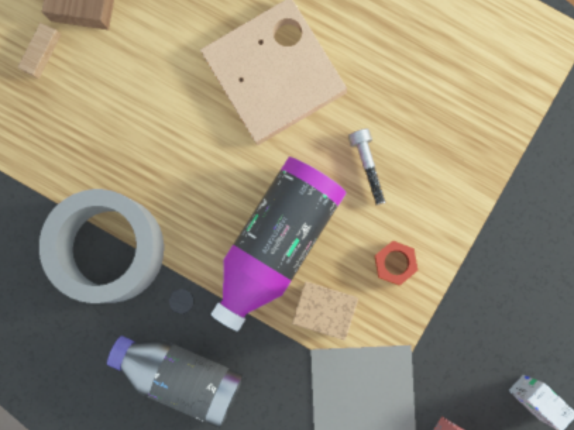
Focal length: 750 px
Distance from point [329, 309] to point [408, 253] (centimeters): 14.2
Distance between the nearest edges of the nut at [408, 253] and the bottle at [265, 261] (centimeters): 5.6
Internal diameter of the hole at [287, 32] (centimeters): 3.0
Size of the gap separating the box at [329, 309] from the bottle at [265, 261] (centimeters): 1.4
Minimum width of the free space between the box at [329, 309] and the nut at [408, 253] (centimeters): 3.2
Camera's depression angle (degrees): 83
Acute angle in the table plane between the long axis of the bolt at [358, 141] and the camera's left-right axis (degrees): 73
